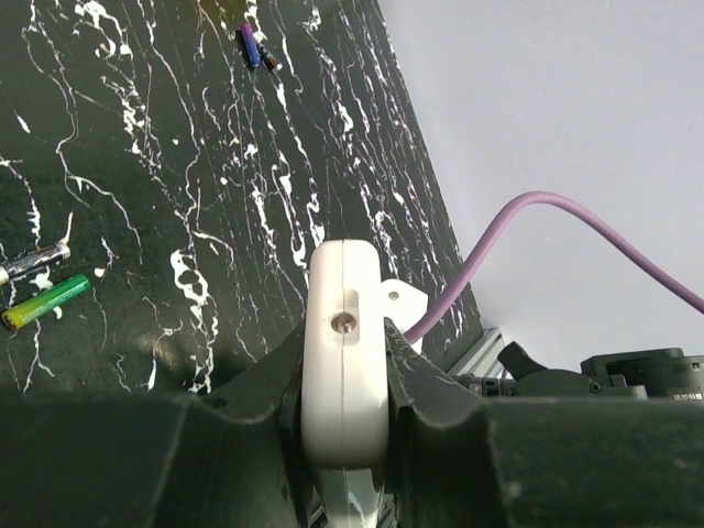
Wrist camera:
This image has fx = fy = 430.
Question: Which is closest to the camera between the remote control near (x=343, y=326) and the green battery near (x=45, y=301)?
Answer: the remote control

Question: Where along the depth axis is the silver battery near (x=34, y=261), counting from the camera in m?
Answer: approx. 0.230 m

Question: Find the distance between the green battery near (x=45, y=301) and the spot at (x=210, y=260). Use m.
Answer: approx. 0.121 m

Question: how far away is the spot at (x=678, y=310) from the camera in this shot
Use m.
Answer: approx. 0.691 m

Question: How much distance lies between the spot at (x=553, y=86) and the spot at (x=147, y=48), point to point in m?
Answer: approx. 0.653 m

